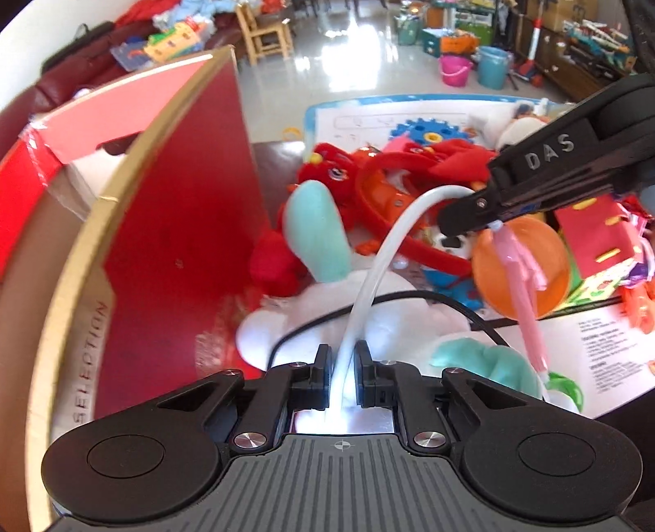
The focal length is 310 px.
estimated 3D distance, pixel (331, 33) to pixel (263, 251) (m):
3.251
far object pixel (422, 402) vs pixel (331, 33):
pixel (331, 33)
point-to-point distance pixel (407, 265)–pixel (98, 242) (m):
0.221
